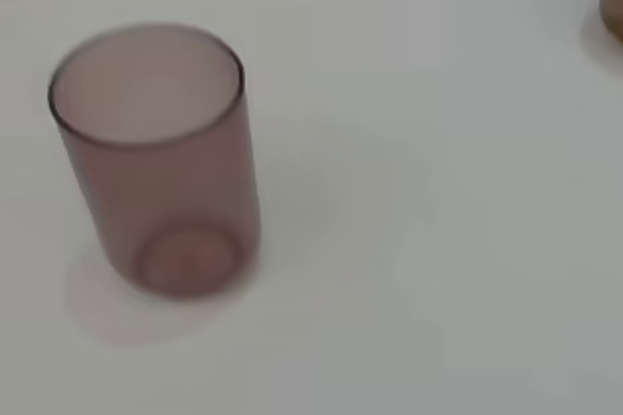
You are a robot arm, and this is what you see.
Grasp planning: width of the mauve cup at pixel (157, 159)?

6.3 centimetres

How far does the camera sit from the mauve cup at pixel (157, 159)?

40.8 centimetres

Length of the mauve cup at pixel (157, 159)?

10.5 centimetres

